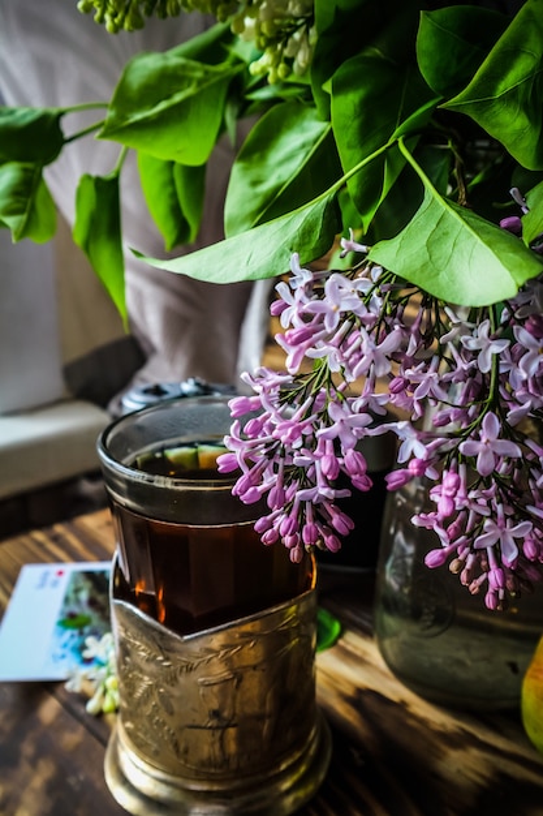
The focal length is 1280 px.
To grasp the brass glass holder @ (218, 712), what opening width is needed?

Approximately 0.070 m.

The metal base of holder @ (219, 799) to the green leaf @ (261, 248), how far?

Approximately 0.200 m.

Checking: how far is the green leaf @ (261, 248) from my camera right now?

Approximately 0.377 m.

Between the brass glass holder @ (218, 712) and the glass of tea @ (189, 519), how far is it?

Approximately 0.071 m.

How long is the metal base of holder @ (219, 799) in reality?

Approximately 0.076 m.

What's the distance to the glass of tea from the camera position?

Approximately 0.428 m.

